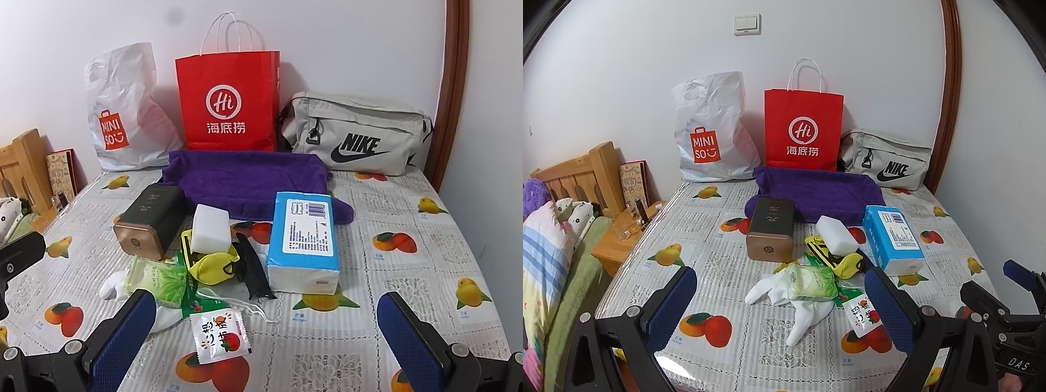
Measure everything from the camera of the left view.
How far does the tissue pack at 302,240 lie from the point of view of this shot? 0.334 m
Find the true width of the tissue pack at 302,240. 0.087 m
